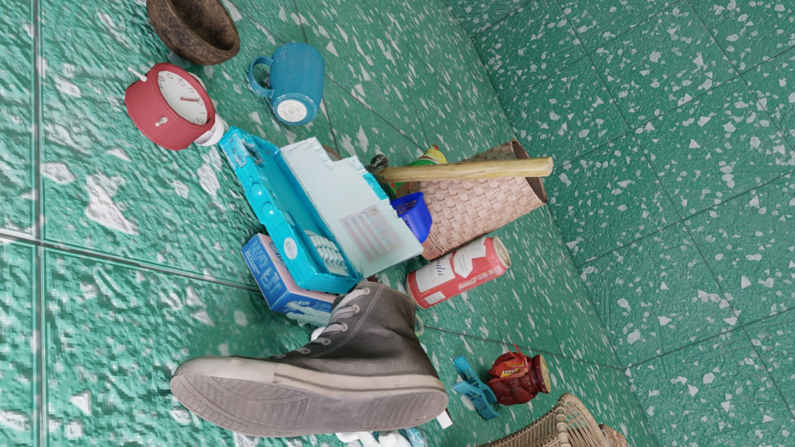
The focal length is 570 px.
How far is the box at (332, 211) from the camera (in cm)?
68.6
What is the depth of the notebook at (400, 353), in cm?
76.1
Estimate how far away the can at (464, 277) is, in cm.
93.0
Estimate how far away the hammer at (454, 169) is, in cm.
87.8
